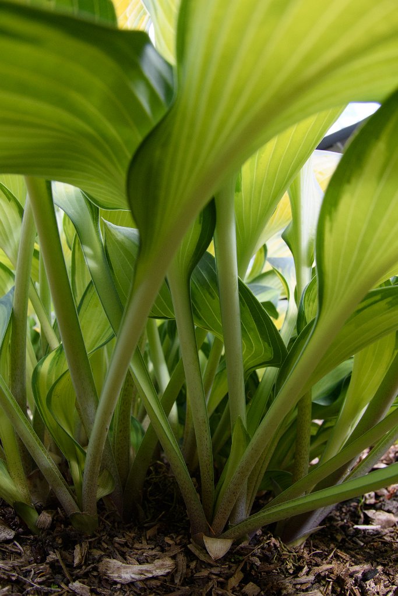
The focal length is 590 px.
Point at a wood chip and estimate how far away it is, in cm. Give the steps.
Location: (134, 570)
Edge pixels: (99, 571), (174, 567)
Size in pixels = sqrt((174 - 99)^2 + (571 - 567)^2) = 75 px
Physical size ≈ 4.7 cm
Distance from the camera = focal length * physical size / size in pixels = 590 * 4.7 / 75 = 37.0 cm
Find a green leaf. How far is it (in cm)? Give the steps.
Location: (62, 386)
Edge pixels: (78, 496), (91, 281)
Size in pixels = sqrt((91 - 78)^2 + (496 - 281)^2) = 215 px
Physical size ≈ 15.1 cm
Distance from the camera = focal length * physical size / size in pixels = 590 * 15.1 / 215 = 41.4 cm
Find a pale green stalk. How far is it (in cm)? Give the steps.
Location: (231, 314)
Edge pixels: (224, 188), (240, 519)
Size in pixels = sqrt((240 - 224)^2 + (519 - 188)^2) = 331 px
Physical size ≈ 20.4 cm
Distance from the camera = focal length * physical size / size in pixels = 590 * 20.4 / 331 = 36.4 cm
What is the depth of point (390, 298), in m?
0.330
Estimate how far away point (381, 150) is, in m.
0.271
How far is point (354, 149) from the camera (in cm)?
27.3
